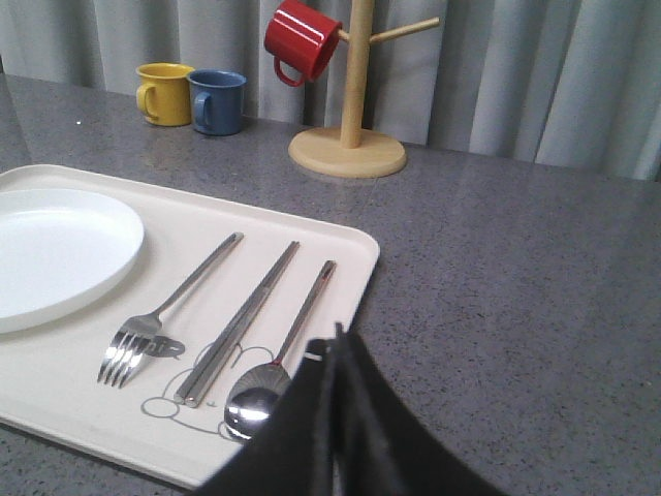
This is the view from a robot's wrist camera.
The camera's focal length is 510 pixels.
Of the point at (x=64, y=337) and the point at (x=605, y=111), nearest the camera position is the point at (x=64, y=337).
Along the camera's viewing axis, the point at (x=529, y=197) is 0.576 m out.
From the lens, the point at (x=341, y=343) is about 0.108 m away.
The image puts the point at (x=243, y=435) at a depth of 0.278 m.
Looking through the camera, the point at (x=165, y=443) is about 0.272 m away.
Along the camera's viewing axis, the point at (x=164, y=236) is 0.440 m out.
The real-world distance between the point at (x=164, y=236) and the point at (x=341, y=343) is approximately 0.362 m.
